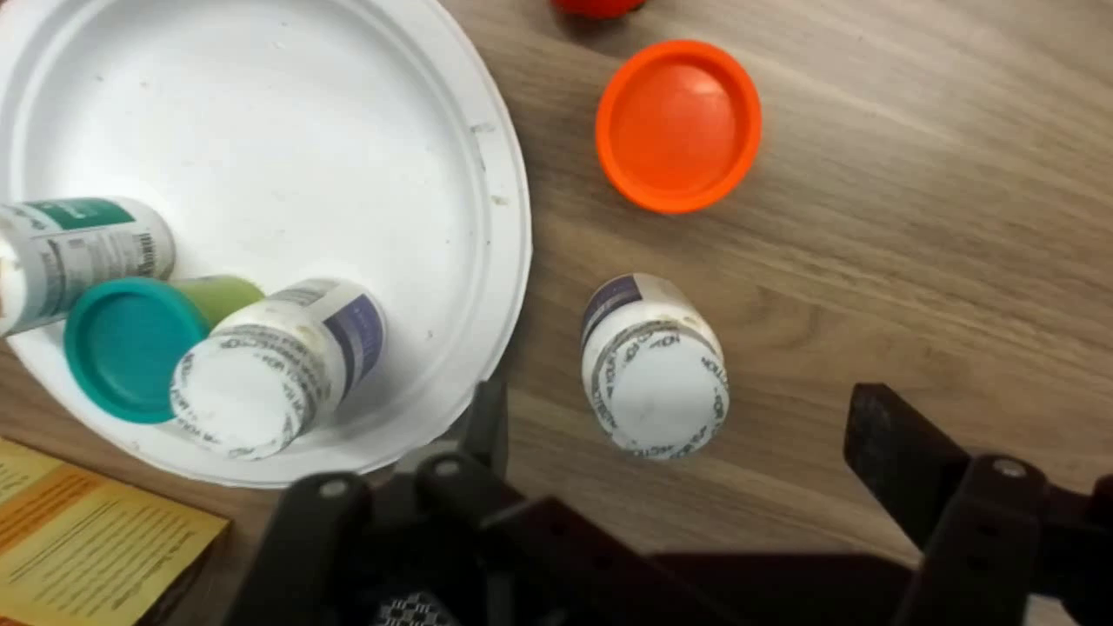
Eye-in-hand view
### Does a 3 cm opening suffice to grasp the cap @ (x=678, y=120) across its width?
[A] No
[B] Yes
A

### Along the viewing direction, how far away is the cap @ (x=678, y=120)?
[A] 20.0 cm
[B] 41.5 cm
A

